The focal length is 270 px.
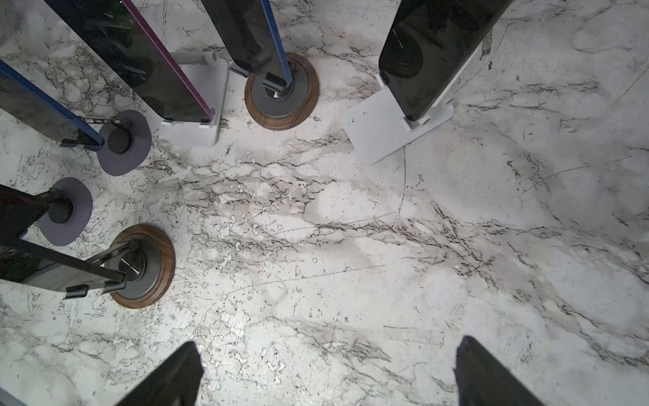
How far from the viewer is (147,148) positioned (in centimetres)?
34.7

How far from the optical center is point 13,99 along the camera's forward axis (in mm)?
244

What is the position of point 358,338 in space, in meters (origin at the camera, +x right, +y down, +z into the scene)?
(0.034, 0.130, 0.274)

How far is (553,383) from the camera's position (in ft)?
0.803

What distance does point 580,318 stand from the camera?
24.9cm

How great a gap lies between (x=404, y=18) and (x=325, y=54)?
13.3 cm

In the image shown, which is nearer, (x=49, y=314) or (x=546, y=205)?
(x=546, y=205)

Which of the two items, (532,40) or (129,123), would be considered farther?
(129,123)

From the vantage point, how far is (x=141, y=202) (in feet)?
1.104

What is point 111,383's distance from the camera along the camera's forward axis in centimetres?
30.5

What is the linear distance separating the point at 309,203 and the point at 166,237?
0.586 feet

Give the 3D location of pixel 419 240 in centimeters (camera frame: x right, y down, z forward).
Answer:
(9.8, 3.7, 28.0)

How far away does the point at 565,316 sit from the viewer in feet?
0.824

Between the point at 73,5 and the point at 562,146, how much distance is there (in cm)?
44.7

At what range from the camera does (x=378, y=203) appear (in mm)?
292

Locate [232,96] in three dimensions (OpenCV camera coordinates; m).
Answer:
(-0.118, -0.127, 0.340)

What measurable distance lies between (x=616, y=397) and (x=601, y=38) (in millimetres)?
323

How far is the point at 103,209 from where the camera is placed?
34.4 cm

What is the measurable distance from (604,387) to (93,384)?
0.527 m

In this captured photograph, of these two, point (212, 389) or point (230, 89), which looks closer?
point (212, 389)

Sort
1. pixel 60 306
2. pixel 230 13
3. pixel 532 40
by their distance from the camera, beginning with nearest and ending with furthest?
1. pixel 230 13
2. pixel 532 40
3. pixel 60 306

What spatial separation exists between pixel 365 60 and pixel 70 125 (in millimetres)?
326

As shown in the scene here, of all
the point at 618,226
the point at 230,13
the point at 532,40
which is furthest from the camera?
the point at 532,40
